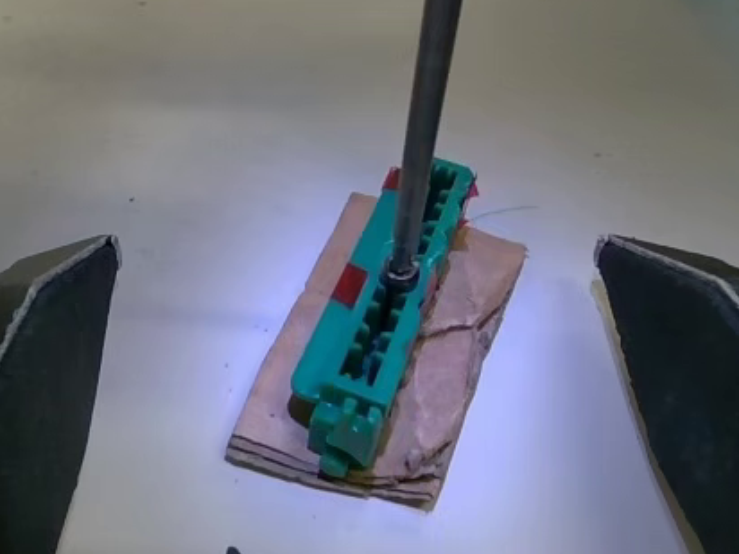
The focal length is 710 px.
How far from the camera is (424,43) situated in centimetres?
7.2

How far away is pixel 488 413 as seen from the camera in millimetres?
102

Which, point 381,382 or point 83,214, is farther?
point 83,214

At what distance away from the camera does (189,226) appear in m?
0.121

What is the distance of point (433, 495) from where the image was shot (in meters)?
0.092

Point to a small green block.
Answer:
(386,309)

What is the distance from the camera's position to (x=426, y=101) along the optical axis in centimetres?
8.0

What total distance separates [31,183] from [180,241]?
33 millimetres

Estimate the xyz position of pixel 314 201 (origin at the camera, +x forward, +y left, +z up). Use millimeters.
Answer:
(126, 10, 14)

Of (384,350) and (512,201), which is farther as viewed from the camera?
(512,201)

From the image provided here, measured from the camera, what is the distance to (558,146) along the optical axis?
0.140 meters

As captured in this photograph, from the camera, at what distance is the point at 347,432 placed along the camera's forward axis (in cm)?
8.6

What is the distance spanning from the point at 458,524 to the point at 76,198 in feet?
0.277

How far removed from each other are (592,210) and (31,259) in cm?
9.4

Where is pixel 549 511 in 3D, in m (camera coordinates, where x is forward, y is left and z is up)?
(0.095, -0.023, -0.030)

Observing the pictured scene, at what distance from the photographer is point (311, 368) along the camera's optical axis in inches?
3.61

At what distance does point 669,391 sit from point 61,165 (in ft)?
0.355
